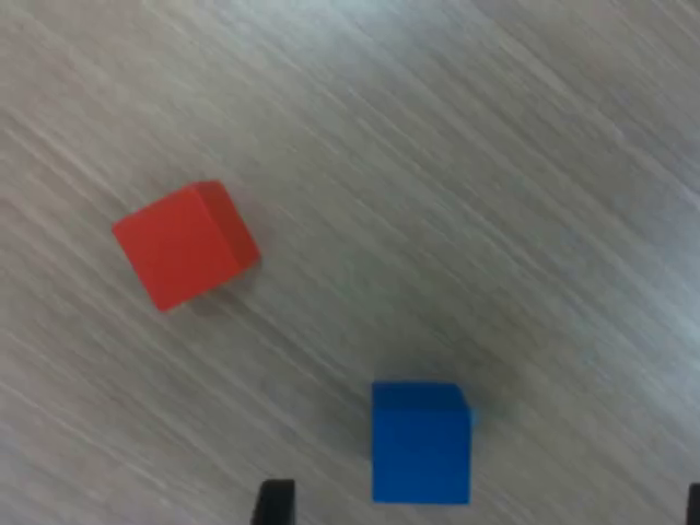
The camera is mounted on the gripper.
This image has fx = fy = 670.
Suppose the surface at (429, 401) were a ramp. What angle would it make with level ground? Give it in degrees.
roughly 88°
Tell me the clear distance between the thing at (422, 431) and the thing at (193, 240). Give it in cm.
roughly 4.9 cm
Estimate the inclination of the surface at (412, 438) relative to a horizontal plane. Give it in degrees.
roughly 3°
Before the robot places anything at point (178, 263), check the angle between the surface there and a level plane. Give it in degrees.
roughly 2°
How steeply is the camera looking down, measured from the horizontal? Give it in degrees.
roughly 82°
